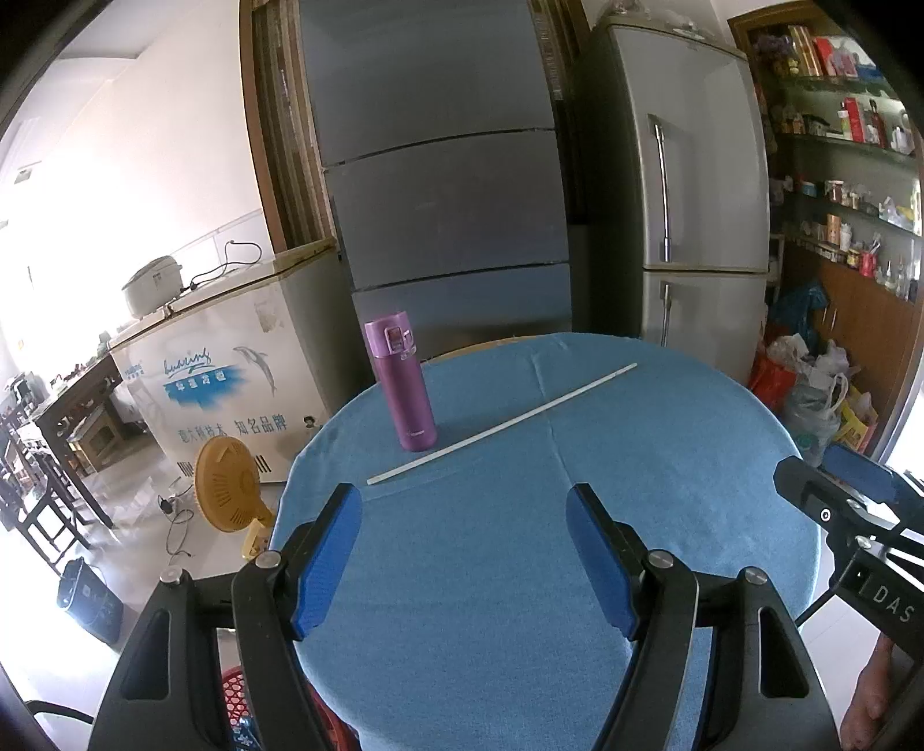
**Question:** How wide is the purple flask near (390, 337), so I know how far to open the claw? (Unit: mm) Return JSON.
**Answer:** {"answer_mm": 60}

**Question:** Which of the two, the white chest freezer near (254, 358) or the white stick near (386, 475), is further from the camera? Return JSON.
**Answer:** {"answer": "white chest freezer"}

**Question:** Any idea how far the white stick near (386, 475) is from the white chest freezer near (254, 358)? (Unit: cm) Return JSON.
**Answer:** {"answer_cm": 81}

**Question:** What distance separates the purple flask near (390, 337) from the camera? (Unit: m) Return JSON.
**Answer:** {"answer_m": 0.46}

